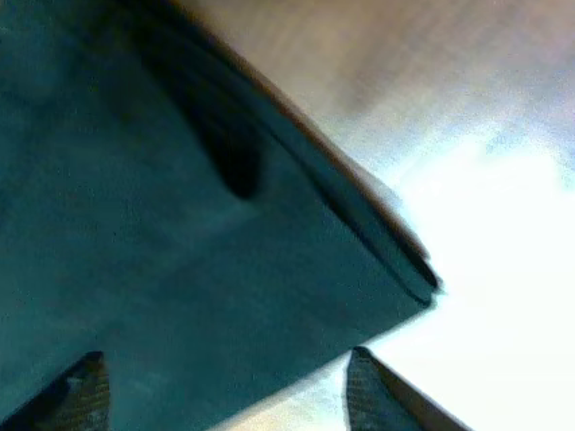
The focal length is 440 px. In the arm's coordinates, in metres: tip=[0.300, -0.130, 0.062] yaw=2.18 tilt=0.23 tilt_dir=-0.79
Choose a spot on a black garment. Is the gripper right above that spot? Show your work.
Black garment: at (127, 220)
Spot straight below the gripper: (271, 227)
Offset right in the picture: about -0.058 m
Offset up in the picture: about -0.004 m
Picture right, in the arm's axes = (cos(yaw), sin(yaw)) = (cos(2.18), sin(2.18)) = (-0.572, 0.820)
Picture up, in the arm's axes = (-sin(yaw), cos(yaw)) = (-0.820, -0.572)
Move = offset right * picture right + offset up * picture up = -0.058 * (-0.572, 0.820) + (-0.004) * (-0.820, -0.572) = (0.036, -0.045) m
New position = tip + move = (0.300, -0.130) + (0.036, -0.045) = (0.336, -0.175) m
Length of the move = sqrt(0.036^2 + (-0.045)^2) = 0.058 m
Lined up (within 0.02 m)? 0.058 >= 0.02, so no
